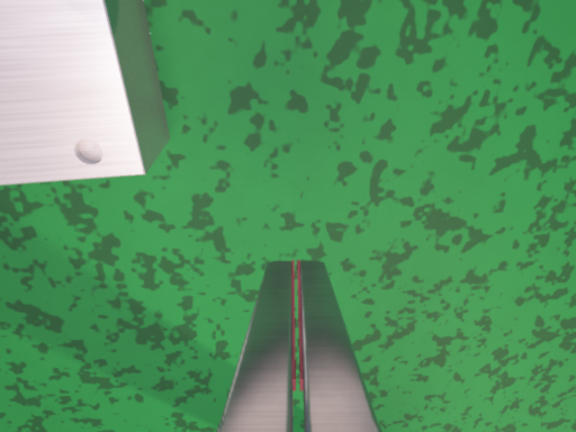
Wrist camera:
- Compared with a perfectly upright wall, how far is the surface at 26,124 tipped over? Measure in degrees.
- About 90 degrees
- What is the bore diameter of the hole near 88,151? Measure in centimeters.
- About 1 cm
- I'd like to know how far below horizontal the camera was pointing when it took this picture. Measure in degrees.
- About 62 degrees
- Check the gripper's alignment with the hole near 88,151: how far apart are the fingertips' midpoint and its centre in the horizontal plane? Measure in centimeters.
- About 7 cm
